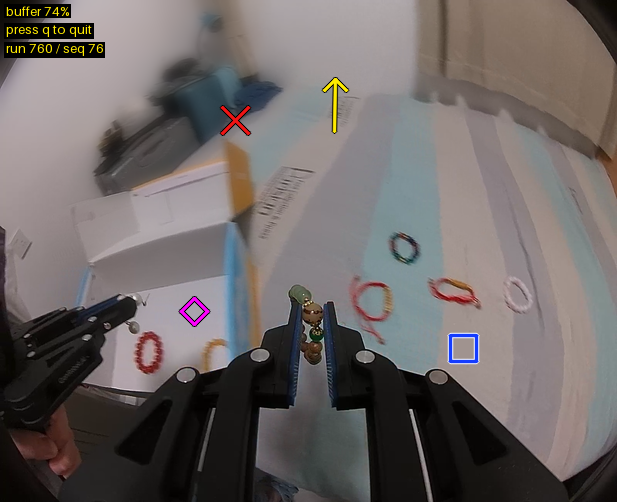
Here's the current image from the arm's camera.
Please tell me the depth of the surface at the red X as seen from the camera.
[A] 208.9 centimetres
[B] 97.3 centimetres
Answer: B
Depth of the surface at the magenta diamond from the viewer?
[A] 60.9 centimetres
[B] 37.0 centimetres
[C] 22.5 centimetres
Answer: B
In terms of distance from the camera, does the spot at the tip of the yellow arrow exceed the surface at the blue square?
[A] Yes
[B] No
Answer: A
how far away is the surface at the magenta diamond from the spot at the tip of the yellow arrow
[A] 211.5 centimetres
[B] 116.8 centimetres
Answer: B
